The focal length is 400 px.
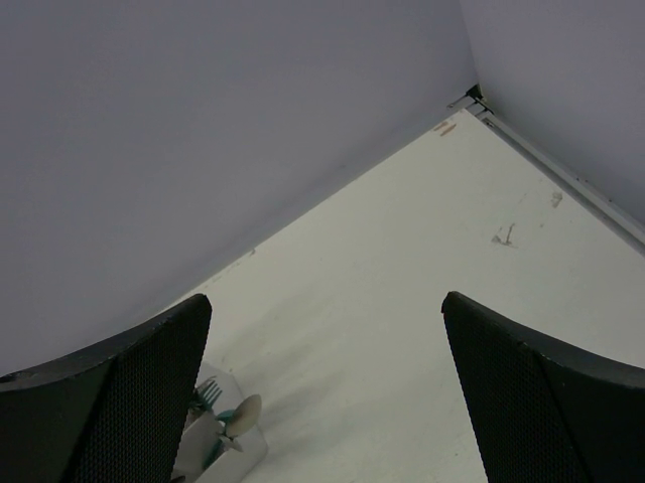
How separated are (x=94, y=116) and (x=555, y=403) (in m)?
0.623

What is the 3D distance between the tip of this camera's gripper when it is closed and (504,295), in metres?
0.383

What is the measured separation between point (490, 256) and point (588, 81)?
0.220 meters

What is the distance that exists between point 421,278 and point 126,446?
0.476 meters

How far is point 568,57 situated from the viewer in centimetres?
43.1

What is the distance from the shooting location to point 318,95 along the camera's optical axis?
2.019 ft

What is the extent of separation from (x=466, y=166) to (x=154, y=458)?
583 millimetres

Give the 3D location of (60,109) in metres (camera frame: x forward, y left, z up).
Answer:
(0.516, 0.356, 0.183)

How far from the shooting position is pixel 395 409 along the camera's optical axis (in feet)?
1.513

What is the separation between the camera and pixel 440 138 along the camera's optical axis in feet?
2.146

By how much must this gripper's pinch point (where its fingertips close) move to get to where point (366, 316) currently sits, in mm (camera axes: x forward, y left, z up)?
(397, -51, -77)

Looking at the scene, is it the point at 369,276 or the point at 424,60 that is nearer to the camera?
the point at 369,276

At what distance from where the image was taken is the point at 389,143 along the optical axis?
71.2 cm

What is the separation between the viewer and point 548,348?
0.090m

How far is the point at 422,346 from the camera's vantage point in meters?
0.484

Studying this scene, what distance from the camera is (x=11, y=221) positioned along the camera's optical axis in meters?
0.600

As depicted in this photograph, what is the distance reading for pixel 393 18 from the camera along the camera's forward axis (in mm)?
571

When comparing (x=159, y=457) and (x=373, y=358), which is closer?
(x=159, y=457)

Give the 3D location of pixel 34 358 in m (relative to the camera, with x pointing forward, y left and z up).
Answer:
(0.820, 0.620, -0.233)

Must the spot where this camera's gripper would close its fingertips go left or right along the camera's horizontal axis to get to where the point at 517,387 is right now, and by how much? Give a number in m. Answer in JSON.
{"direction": "right", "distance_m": 0.046}

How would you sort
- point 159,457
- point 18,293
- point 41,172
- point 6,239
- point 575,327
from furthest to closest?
1. point 18,293
2. point 6,239
3. point 41,172
4. point 575,327
5. point 159,457

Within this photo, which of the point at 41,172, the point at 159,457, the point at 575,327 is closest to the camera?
the point at 159,457

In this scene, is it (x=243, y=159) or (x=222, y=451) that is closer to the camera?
(x=222, y=451)

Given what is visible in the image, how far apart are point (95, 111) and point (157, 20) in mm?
150

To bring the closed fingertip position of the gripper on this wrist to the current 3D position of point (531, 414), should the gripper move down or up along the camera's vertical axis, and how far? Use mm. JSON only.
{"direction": "down", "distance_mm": 19}

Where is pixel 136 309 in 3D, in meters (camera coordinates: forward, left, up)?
(0.812, 0.400, -0.127)

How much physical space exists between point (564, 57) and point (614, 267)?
0.783 feet
